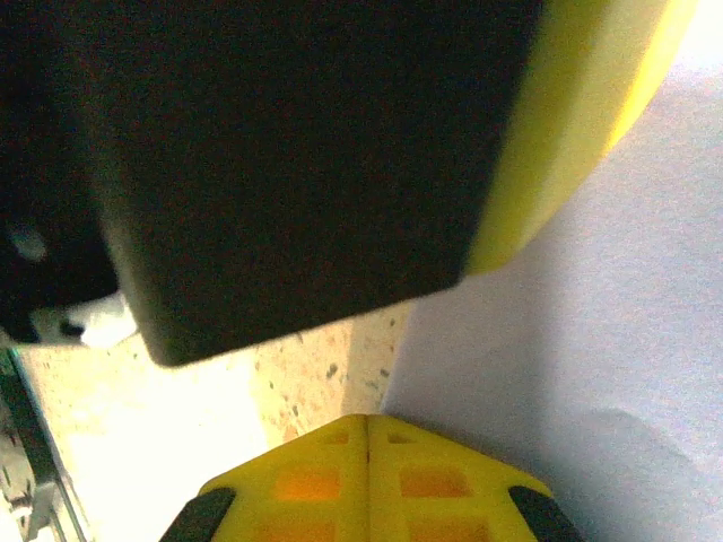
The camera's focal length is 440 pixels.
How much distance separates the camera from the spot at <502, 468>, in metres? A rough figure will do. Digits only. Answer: 0.07
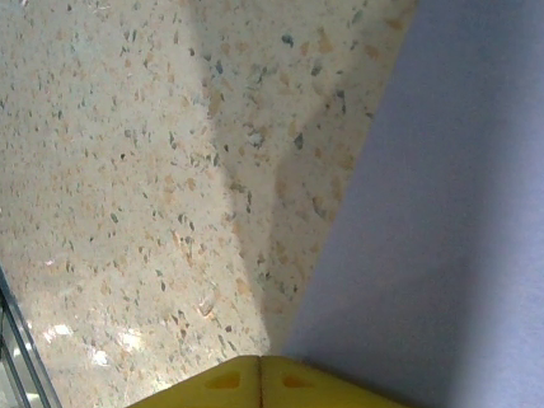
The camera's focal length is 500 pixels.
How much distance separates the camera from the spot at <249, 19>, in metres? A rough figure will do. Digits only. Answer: 0.09
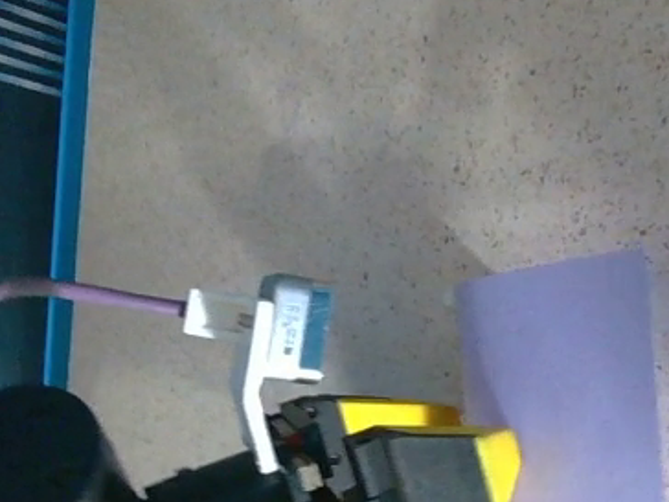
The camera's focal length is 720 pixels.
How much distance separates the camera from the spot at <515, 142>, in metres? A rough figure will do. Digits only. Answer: 0.38
